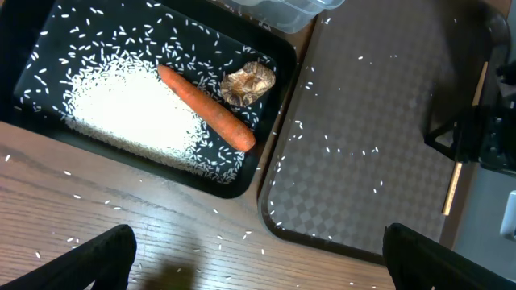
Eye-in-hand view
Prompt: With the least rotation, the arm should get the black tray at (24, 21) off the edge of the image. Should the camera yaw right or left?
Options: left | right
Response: right

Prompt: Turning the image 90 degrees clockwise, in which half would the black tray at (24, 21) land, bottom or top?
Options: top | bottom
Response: top

